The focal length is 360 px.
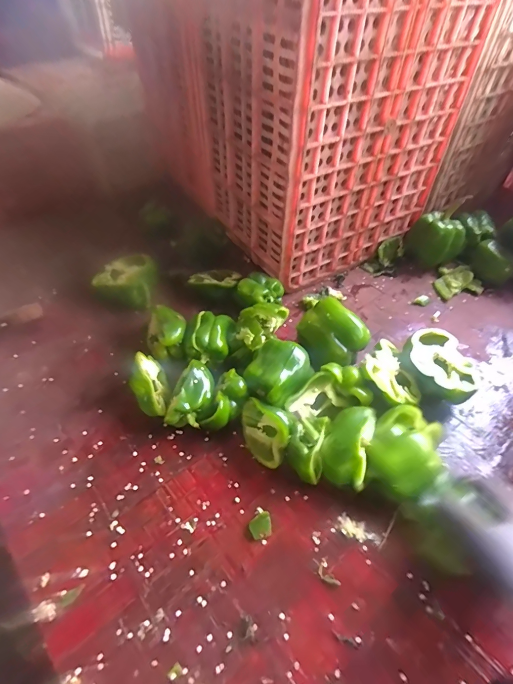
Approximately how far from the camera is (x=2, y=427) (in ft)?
1.62

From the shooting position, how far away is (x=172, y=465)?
444mm

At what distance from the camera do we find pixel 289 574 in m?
0.37

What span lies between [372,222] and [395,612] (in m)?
0.61

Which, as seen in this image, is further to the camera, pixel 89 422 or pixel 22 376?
pixel 22 376

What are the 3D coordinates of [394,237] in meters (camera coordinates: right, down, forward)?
(0.290, -0.220, 0.759)

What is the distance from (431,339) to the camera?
51.5 cm

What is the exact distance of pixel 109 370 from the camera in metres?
0.56

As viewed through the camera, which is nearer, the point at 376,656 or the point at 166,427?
the point at 376,656

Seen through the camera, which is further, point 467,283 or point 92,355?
point 467,283

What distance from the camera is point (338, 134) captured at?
51.2cm

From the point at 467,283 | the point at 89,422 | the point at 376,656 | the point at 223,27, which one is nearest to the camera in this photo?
the point at 376,656

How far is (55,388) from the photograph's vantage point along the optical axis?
0.55 m

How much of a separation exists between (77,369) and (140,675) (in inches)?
15.64

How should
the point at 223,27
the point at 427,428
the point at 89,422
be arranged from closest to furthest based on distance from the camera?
the point at 427,428 < the point at 89,422 < the point at 223,27

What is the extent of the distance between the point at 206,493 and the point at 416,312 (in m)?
0.48

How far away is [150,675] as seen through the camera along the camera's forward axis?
0.32 meters

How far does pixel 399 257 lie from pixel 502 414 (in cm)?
39.4

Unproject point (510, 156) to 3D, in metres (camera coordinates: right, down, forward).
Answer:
(0.649, -0.473, 0.923)

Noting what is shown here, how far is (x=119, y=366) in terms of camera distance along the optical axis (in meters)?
0.56

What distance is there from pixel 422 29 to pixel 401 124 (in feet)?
0.38

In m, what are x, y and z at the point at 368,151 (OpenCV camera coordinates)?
(0.176, -0.298, 0.567)

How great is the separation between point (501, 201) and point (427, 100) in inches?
24.67
